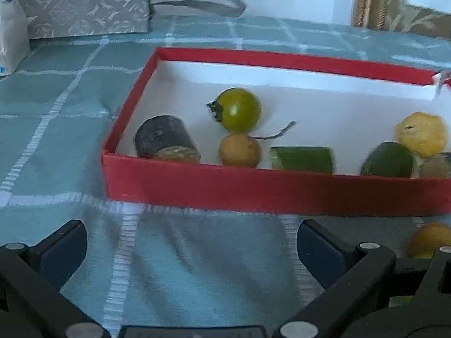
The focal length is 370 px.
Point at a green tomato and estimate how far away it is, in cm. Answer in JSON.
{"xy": [236, 110], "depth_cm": 26.0}
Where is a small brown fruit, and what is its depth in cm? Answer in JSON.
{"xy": [239, 150], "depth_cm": 21.9}
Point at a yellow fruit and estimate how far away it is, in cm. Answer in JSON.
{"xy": [432, 238], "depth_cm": 15.8}
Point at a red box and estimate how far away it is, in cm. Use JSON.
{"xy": [318, 189], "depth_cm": 19.2}
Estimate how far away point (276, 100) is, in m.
0.330
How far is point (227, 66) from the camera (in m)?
0.355
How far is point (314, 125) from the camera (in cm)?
29.3
